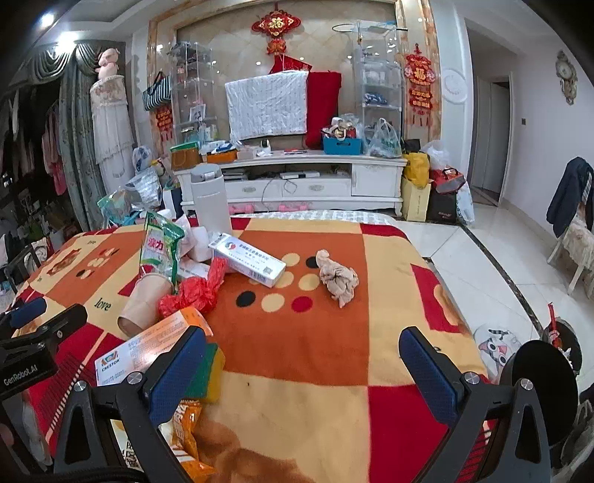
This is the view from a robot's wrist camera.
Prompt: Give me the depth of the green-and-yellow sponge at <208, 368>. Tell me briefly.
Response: 19.6 cm or so.

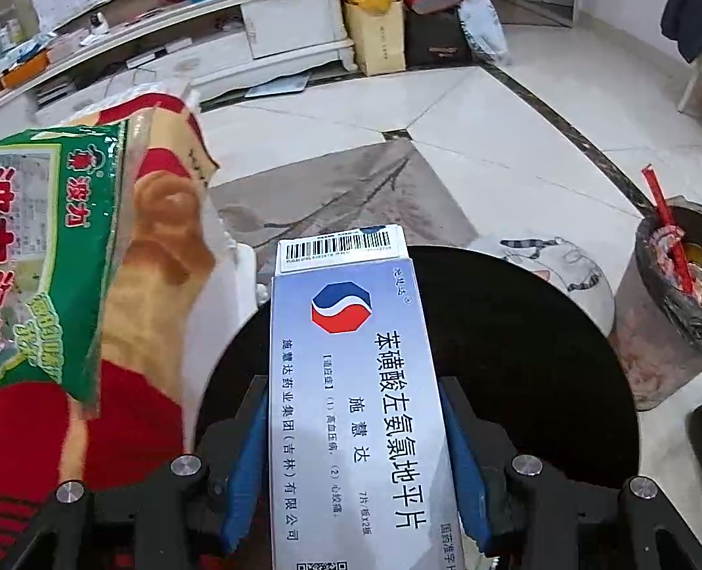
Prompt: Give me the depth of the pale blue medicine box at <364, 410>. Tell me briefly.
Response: 10.0 cm or so.

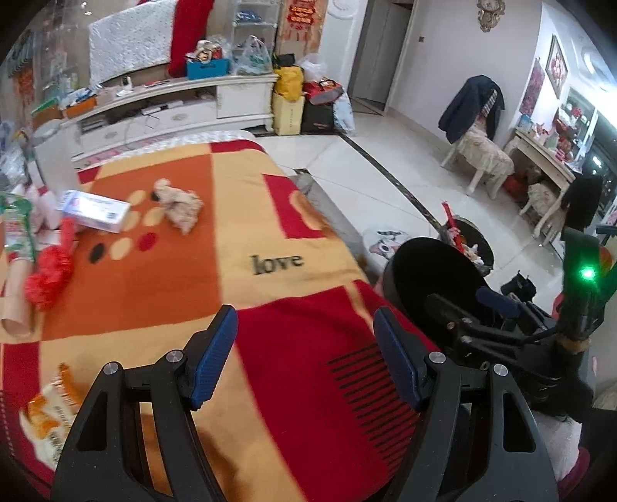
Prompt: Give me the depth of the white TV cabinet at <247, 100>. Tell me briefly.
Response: 142.0 cm or so.

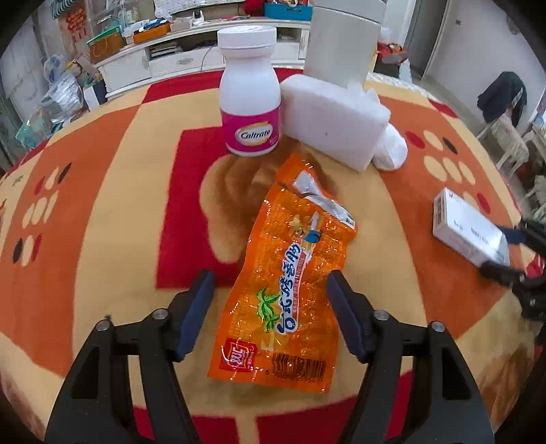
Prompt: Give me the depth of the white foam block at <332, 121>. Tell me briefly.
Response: 13.9 cm or so.

